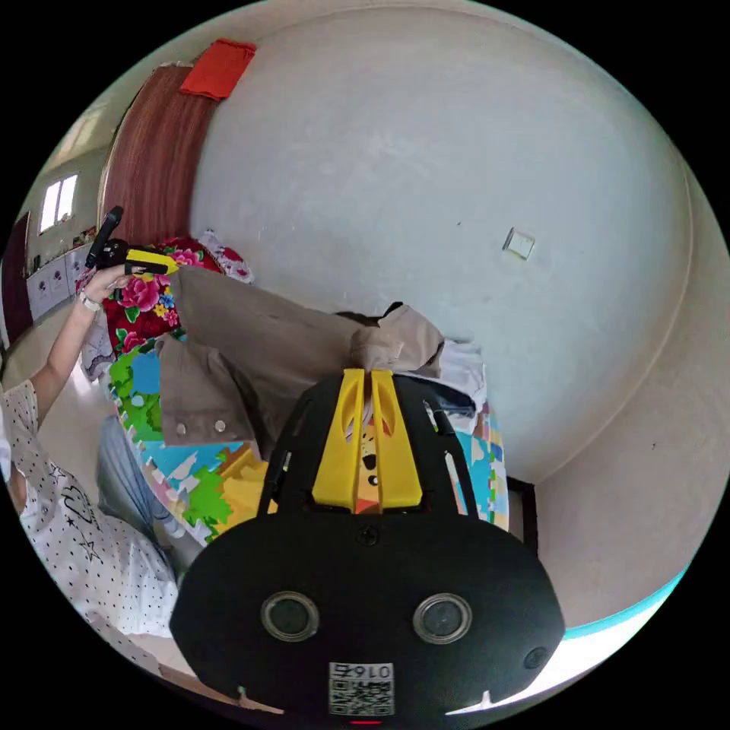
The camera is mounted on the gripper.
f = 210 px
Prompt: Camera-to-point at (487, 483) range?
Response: About 21.3 inches.

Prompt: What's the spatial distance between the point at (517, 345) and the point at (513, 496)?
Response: About 51.1 inches.

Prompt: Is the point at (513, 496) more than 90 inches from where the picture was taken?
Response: Nope.

